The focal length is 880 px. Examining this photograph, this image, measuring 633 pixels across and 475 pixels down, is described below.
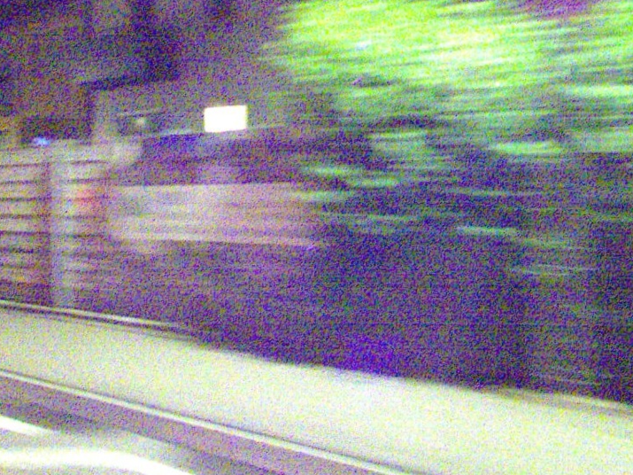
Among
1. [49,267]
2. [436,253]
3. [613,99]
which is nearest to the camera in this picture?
[613,99]

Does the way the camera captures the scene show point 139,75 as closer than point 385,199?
No

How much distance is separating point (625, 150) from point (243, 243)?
3.66m

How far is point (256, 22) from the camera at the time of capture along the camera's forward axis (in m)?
18.8

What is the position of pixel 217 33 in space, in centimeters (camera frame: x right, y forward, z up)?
(-224, 1966, 447)

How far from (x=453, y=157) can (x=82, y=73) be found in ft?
55.2

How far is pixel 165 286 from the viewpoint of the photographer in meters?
8.72

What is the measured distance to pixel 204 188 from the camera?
27.4 ft

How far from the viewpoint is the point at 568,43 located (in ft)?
18.5

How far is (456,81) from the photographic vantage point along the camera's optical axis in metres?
6.25

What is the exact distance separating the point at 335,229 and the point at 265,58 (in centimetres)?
1212

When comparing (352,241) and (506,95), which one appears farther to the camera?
(352,241)

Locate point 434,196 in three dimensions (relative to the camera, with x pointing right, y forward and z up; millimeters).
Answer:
(856, 6427, 296)

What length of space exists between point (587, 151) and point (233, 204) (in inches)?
135

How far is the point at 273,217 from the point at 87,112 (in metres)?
16.4

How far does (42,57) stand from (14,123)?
2.16 meters

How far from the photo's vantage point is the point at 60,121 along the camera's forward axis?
1065 inches

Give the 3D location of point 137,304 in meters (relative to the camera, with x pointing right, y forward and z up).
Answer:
(-1.84, 9.18, -0.66)

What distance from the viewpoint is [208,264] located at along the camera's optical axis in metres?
8.33

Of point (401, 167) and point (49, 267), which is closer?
point (401, 167)

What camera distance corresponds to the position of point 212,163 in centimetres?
824

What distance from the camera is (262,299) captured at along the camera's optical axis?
314 inches

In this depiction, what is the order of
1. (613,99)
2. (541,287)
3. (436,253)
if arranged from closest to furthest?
(613,99)
(541,287)
(436,253)
